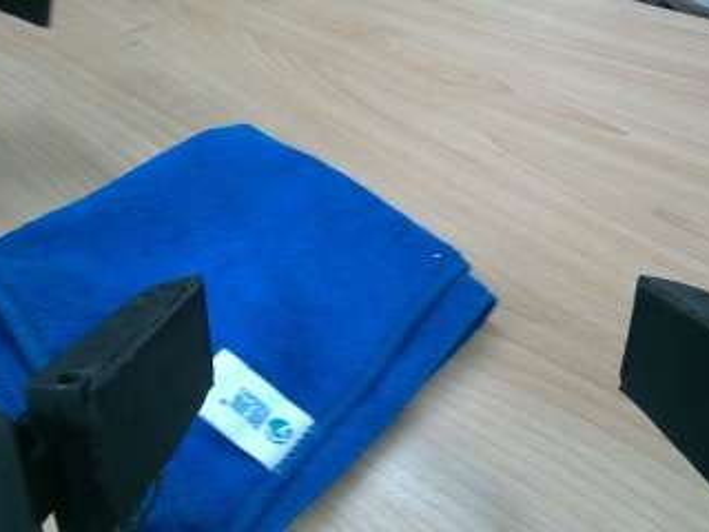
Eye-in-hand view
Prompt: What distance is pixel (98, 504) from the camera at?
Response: 6.2 cm

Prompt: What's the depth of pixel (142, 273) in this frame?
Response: 18.9 cm

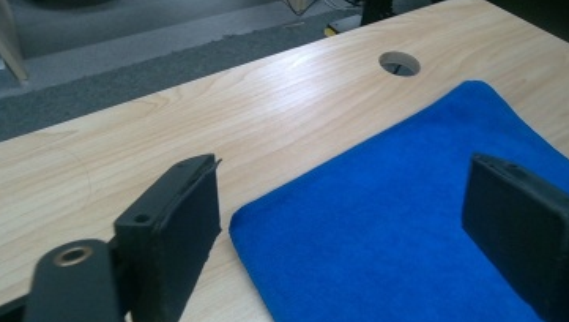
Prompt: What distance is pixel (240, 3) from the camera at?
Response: 163.3 cm

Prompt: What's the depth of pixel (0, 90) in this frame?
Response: 119.0 cm

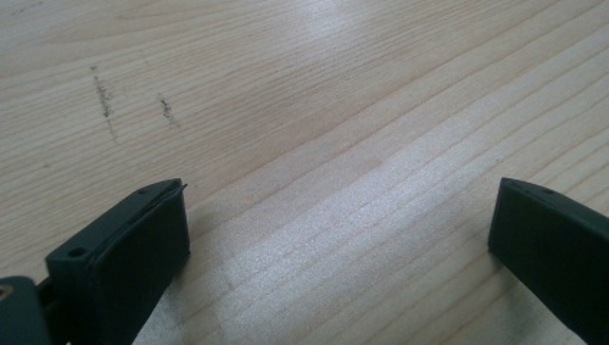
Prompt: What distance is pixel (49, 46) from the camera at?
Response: 13.6 cm

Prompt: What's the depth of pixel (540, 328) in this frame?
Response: 8.6 cm

